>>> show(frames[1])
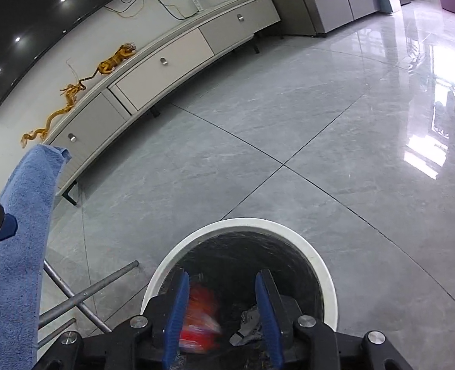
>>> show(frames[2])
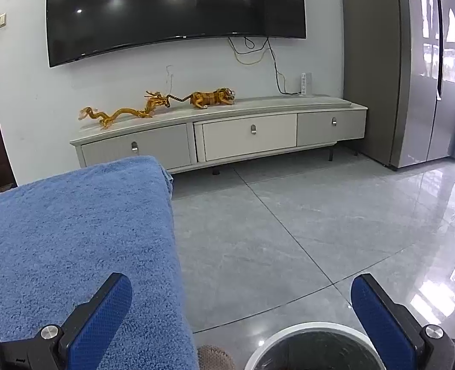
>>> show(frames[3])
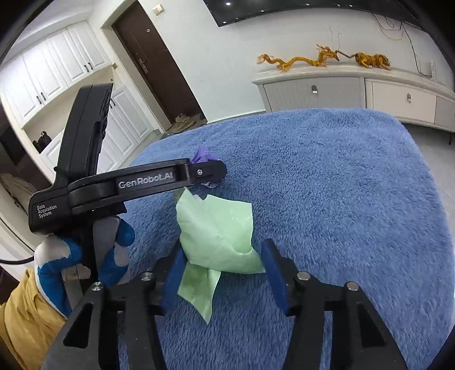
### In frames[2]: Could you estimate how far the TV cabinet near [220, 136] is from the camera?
54.9 in

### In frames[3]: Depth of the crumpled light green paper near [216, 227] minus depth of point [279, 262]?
0.9 in

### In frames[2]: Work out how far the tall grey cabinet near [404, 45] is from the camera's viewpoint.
44.9 in

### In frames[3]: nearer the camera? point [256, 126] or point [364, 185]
point [364, 185]

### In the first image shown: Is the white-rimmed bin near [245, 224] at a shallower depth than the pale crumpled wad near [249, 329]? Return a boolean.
true

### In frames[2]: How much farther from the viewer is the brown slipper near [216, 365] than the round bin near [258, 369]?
6.1 in

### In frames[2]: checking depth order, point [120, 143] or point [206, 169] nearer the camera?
point [120, 143]

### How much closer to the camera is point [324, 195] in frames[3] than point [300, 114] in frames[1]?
27.5 in

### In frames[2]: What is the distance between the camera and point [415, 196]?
48.6 in

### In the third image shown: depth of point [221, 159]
9.3 in

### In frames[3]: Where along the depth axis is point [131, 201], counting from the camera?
10.9 in

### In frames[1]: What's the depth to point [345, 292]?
16.3 in

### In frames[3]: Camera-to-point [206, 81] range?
44.4 in

